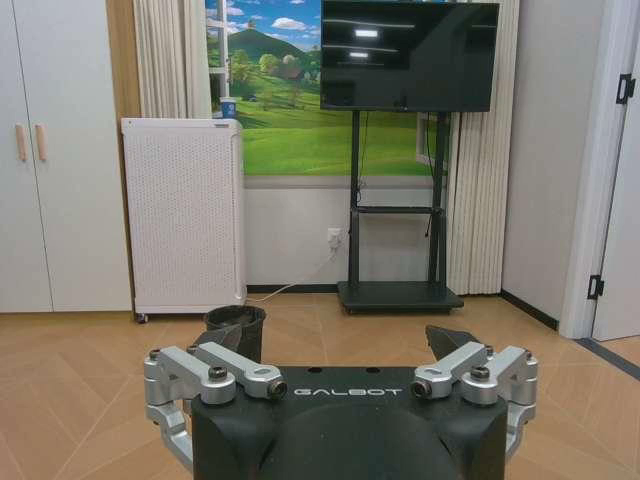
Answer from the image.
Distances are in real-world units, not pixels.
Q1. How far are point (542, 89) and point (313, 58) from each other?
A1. Around 4.2 ft

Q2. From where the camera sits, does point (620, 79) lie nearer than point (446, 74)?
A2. Yep

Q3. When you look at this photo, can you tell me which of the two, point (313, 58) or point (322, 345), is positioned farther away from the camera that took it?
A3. Point (313, 58)

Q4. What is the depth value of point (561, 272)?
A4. Around 6.5 ft

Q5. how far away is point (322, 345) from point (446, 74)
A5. Around 5.2 ft

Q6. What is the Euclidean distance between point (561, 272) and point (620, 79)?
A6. Around 3.0 ft

